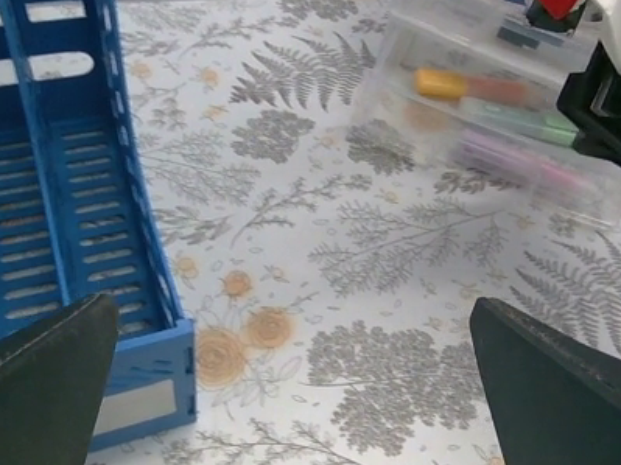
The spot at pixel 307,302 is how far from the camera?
From the viewpoint of this photo, the spot at pixel 307,302 is 41.9 cm away.
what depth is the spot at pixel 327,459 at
The spot at pixel 327,459 appears at a camera distance of 36.1 cm.
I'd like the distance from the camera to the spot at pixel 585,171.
In camera coordinates, the spot at pixel 585,171 has a depth of 52.5 cm.
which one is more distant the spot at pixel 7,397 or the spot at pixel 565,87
Of the spot at pixel 7,397 and the spot at pixel 565,87, the one farther from the camera is the spot at pixel 565,87.
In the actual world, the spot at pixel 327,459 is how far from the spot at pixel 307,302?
The spot at pixel 307,302 lies at a distance from the spot at pixel 327,459 of about 10.5 cm.
